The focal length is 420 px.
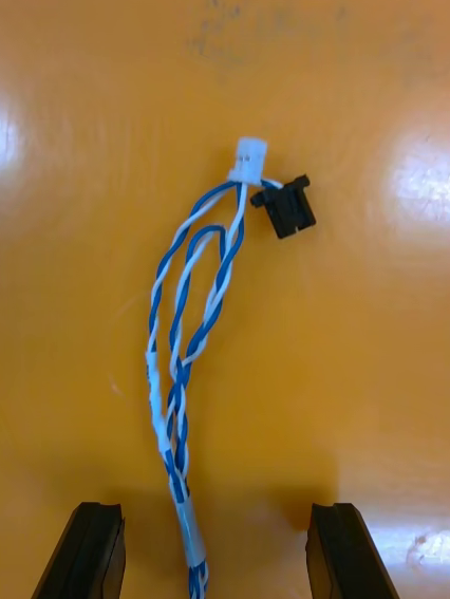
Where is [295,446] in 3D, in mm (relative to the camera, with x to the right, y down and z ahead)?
(17, 37, 103)

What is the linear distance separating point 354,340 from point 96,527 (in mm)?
72

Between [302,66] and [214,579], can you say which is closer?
[302,66]

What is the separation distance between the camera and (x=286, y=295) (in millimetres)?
96

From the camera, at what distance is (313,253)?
0.310 ft

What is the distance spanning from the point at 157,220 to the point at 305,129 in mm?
37

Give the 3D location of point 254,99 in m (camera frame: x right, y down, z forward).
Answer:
(0.006, -0.042, 0.089)

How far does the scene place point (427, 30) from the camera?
3.41 inches

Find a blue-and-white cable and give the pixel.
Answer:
(191, 345)

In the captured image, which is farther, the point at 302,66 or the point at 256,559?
the point at 256,559

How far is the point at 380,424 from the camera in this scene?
0.102m

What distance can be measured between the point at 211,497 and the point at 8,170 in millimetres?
91

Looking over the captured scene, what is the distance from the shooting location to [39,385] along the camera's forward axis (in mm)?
99

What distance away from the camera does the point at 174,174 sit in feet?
0.299

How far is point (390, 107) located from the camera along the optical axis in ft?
0.292

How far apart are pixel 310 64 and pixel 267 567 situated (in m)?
0.123

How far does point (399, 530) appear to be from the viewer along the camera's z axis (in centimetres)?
10.7
